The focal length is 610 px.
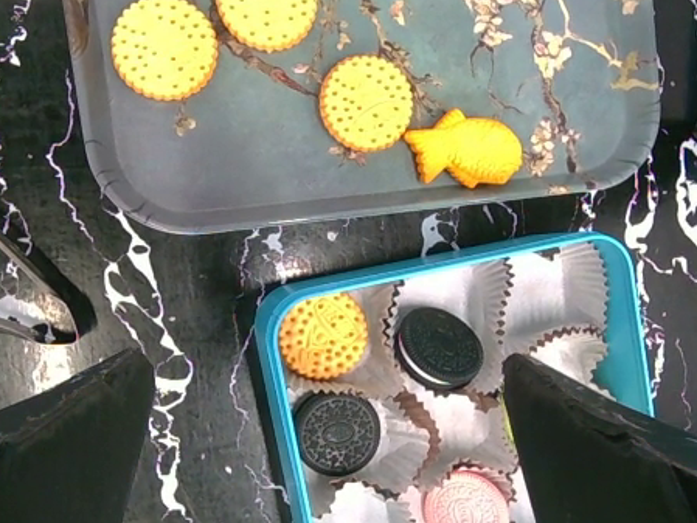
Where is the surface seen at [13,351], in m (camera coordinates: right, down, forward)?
(-0.160, 0.043, 0.282)

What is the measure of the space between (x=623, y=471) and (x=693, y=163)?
347mm

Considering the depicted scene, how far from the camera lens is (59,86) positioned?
28.7 centimetres

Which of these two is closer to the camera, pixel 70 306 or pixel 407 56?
pixel 70 306

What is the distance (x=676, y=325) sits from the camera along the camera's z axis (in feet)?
1.23

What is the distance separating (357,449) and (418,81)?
7.69 inches

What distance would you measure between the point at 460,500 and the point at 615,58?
26.6 centimetres

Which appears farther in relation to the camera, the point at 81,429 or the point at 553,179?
the point at 553,179

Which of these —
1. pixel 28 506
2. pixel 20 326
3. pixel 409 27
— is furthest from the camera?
pixel 409 27

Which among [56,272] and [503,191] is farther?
[503,191]

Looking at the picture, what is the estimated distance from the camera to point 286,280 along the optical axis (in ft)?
1.03

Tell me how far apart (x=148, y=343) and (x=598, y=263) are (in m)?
0.24

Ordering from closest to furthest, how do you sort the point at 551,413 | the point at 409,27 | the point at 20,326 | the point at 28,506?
the point at 28,506
the point at 551,413
the point at 20,326
the point at 409,27

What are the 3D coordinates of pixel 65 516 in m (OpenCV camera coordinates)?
(-0.048, 0.043, 0.099)

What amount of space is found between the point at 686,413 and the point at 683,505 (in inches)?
13.98

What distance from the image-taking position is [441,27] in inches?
12.92

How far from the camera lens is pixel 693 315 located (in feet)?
1.24

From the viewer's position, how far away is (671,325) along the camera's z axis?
0.38 m

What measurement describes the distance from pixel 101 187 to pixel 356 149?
12.4 centimetres

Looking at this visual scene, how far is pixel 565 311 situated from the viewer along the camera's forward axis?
1.121ft

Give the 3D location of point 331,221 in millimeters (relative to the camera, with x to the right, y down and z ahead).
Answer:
(-9, -21, 320)

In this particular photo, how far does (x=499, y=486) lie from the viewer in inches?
12.61

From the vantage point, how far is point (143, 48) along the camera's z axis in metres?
0.28
